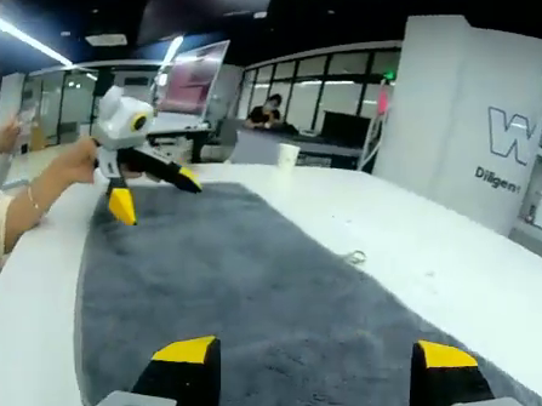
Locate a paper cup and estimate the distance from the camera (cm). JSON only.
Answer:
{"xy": [289, 155], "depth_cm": 87.4}

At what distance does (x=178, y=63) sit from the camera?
0.771 m

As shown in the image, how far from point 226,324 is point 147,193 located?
37.6 cm

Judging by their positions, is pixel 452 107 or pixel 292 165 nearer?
pixel 292 165

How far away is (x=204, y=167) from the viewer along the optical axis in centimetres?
77.7

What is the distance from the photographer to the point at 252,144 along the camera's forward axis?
2.827 meters

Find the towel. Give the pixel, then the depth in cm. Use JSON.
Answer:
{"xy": [233, 276], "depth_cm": 27.5}

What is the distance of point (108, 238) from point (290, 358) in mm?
285

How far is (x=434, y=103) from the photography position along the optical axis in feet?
6.816

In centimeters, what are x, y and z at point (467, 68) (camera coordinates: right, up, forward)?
(190.4, 146.3, 178.2)

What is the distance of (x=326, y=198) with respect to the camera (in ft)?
2.097

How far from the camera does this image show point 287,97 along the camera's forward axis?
16.673 ft

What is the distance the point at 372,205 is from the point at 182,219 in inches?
18.80

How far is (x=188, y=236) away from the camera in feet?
1.142

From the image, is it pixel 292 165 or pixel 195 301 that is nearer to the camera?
pixel 195 301

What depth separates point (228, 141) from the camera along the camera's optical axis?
4145mm

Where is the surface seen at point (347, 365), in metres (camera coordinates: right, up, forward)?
(0.058, -0.130, 0.170)

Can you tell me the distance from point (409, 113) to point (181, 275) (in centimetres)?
277.7

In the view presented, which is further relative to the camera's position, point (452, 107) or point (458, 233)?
point (452, 107)
